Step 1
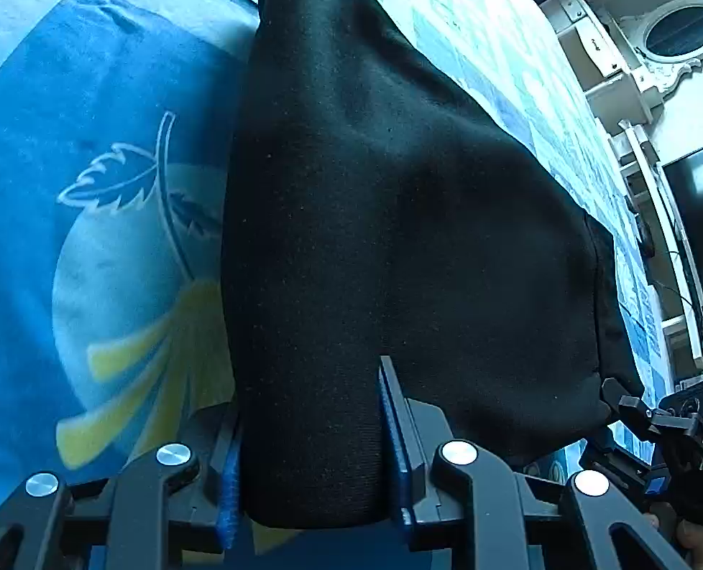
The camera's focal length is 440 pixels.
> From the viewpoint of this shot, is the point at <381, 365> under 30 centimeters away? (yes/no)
Yes
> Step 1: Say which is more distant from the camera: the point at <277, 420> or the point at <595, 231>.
The point at <595, 231>
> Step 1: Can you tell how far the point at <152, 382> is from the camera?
Around 11.5 centimeters
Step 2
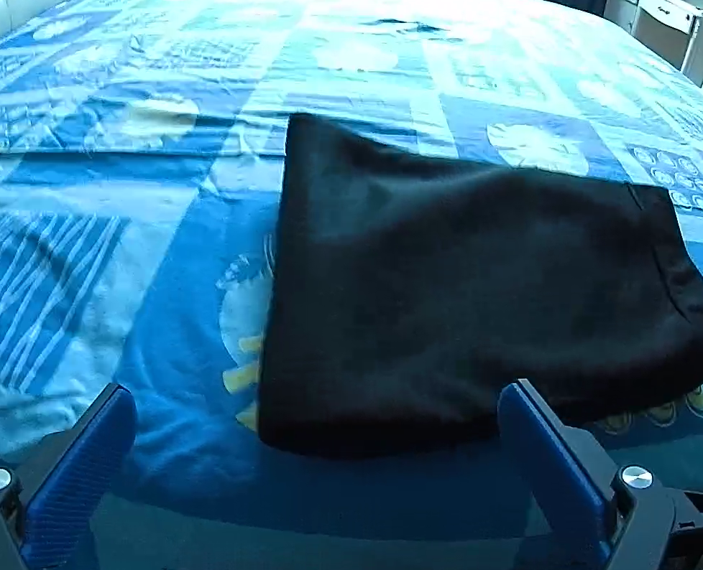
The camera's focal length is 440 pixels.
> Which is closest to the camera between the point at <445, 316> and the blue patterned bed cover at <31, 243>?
The point at <445, 316>
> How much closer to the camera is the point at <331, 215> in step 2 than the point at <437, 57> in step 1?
10.8 centimeters
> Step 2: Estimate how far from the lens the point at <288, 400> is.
Around 17.1 centimeters
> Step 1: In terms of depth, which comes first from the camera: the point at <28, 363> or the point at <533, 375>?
The point at <28, 363>
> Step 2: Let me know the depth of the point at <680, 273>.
Around 24.0 centimeters
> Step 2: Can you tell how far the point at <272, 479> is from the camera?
Around 18.9 centimeters
